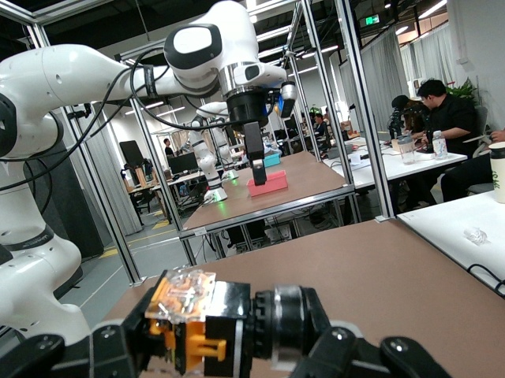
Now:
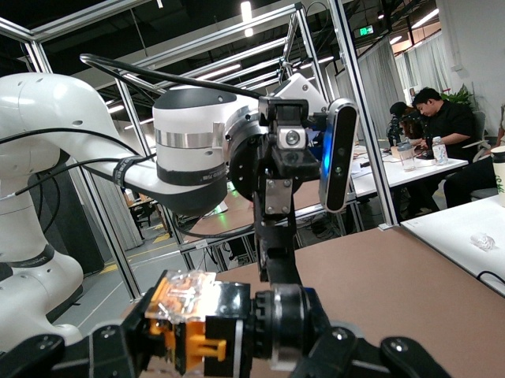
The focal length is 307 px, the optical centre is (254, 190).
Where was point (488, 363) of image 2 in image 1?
[471, 350]
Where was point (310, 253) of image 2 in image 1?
[307, 243]
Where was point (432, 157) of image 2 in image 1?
[432, 151]
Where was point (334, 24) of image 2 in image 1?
[338, 12]
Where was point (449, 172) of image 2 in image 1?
[448, 166]
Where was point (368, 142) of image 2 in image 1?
[368, 134]
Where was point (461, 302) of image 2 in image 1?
[451, 293]
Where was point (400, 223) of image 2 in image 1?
[396, 215]
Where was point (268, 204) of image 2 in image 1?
moved
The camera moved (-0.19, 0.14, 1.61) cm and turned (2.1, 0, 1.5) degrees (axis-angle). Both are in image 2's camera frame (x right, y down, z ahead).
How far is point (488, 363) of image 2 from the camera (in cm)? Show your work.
Same point in image 1: (471, 350)
Lens distortion: small
Corrected for the turn = (471, 350) rotated by (-2.1, 0, -1.5) degrees = (480, 359)
Parallax in x = 480 - 488 = -8 px, too small to triangulate
Depth by eye: about 56.4 cm
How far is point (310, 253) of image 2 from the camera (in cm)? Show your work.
Same point in image 1: (307, 243)
Lens distortion: small
Corrected for the turn = (307, 243) rotated by (-2.1, 0, -1.5) degrees = (309, 253)
Parallax in x = 309 - 310 = -1 px, too small to triangulate
Depth by eye: about 127.5 cm
